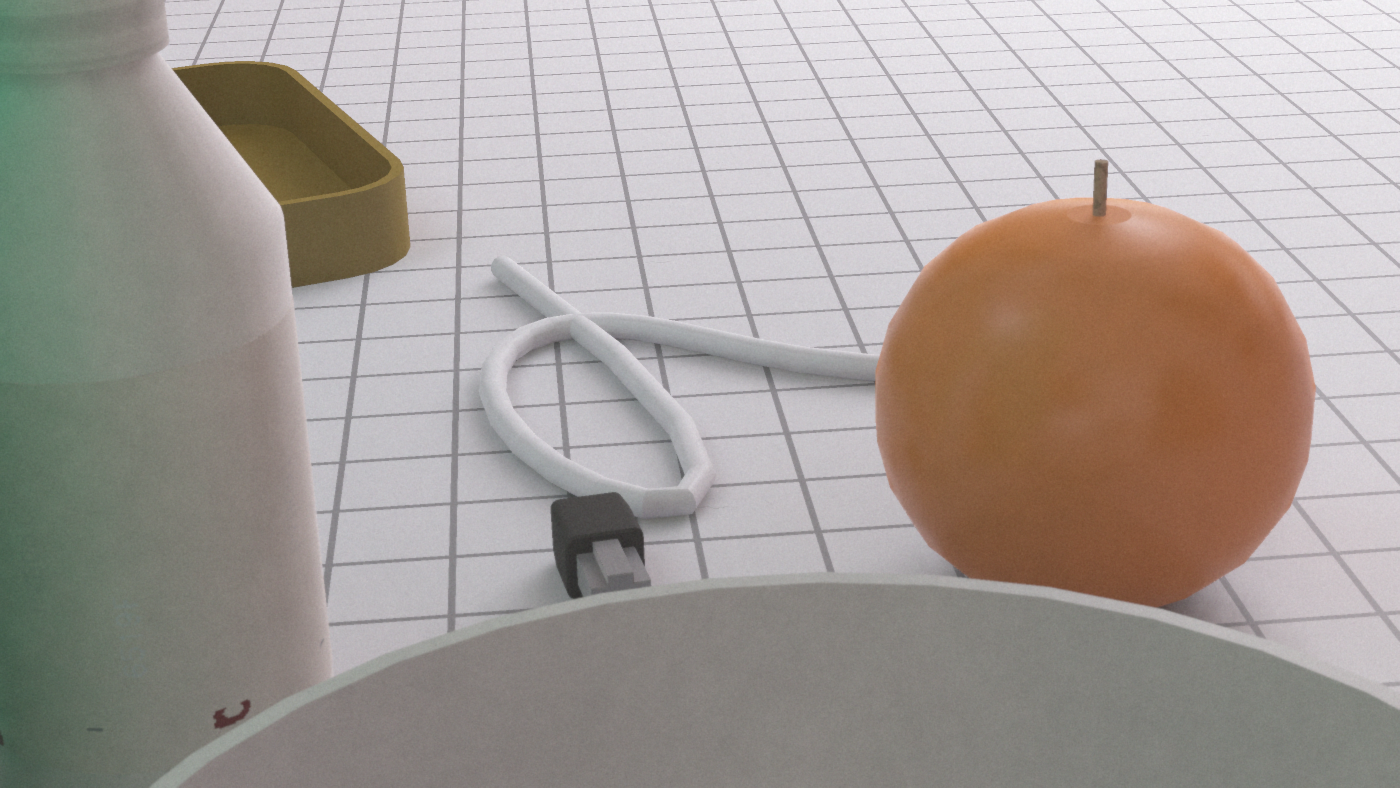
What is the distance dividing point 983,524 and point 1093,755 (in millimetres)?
105

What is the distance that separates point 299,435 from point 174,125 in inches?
2.19

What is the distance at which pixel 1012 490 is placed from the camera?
1.279ft

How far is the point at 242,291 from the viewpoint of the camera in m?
0.339

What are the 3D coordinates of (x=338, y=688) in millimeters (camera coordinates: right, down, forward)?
(-45, 37, 279)

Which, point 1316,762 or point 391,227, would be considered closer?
point 1316,762

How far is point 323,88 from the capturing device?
796 mm

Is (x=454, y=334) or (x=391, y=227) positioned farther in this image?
(x=391, y=227)

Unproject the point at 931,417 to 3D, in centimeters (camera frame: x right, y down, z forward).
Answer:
(4.2, 0.4, 39.8)

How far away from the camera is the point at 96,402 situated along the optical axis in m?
0.330

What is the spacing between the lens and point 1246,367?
0.388 m

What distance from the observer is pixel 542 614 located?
295mm

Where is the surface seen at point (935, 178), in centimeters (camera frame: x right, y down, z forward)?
(7.2, -6.6, 67.8)

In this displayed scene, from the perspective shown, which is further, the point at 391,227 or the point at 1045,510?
the point at 391,227

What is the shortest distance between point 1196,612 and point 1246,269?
6.8cm

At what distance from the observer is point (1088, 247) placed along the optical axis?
396 millimetres

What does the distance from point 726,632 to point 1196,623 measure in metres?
0.062

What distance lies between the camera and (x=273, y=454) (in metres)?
0.352

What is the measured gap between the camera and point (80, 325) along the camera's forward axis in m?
0.326

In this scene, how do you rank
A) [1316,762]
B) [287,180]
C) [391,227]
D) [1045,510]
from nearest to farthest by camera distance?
[1316,762] < [1045,510] < [391,227] < [287,180]

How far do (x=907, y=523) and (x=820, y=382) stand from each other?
7.8cm

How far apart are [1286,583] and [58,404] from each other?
23.7 cm

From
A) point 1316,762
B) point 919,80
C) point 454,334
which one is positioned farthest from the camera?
point 919,80
